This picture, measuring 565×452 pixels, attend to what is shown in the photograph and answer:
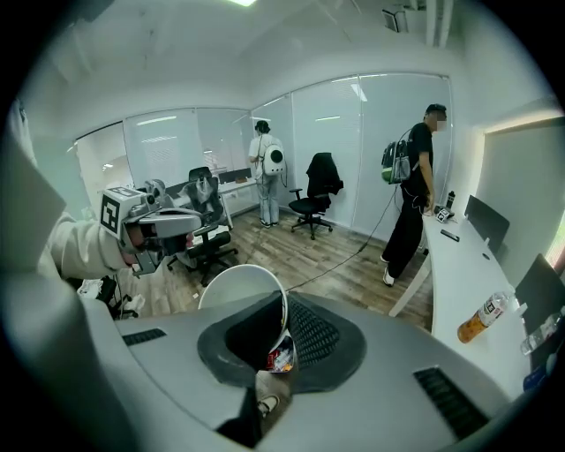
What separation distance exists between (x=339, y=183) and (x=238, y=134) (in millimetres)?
2327

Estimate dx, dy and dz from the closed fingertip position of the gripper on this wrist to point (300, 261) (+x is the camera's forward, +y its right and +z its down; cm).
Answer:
(146.8, 18.9, 35.9)

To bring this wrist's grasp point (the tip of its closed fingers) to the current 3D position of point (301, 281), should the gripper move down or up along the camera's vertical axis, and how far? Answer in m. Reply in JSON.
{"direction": "down", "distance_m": 0.500}

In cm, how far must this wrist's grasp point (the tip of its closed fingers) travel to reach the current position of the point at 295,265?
148.4

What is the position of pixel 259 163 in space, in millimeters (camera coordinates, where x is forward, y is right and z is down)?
(1910, -387, -972)

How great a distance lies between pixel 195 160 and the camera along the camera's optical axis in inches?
80.00

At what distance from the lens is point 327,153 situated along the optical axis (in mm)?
1789

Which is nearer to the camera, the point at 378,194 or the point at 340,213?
the point at 378,194

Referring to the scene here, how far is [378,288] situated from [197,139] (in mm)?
3450

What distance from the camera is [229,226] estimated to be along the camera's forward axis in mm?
2424

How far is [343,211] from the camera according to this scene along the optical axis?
2.089m

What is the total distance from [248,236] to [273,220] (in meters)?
0.540

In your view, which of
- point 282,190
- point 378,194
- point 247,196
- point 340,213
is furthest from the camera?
point 247,196

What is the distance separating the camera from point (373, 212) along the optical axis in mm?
1750

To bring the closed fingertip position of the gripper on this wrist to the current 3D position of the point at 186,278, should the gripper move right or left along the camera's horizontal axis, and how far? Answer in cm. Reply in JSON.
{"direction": "left", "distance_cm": 121.6}

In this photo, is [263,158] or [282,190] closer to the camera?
[263,158]

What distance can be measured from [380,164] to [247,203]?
2.821m

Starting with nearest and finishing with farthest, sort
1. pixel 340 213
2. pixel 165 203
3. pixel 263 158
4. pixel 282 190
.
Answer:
1. pixel 165 203
2. pixel 263 158
3. pixel 340 213
4. pixel 282 190

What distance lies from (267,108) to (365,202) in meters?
2.611

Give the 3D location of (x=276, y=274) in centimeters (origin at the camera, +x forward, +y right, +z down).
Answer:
(142.9, -9.5, 51.4)

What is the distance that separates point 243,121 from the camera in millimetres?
2401

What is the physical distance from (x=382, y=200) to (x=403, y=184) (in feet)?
2.232

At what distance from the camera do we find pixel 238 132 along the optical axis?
2429 millimetres

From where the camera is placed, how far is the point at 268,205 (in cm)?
229.8

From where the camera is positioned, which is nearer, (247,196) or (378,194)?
(378,194)

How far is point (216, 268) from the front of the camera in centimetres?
153.4

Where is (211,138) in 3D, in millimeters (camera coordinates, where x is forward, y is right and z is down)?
(2090, -1410, -1706)
